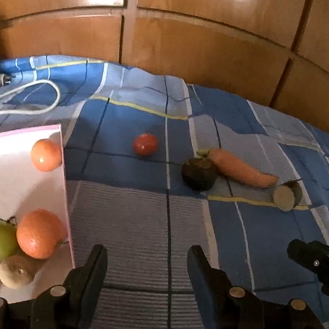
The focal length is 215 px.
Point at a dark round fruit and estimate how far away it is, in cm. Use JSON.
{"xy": [199, 174], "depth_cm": 22.6}
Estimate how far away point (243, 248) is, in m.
0.189
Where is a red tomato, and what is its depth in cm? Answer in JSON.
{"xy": [145, 144], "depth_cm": 24.9}
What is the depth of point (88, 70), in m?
0.376
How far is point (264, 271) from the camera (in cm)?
17.5
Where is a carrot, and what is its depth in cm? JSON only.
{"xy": [243, 169], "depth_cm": 24.2}
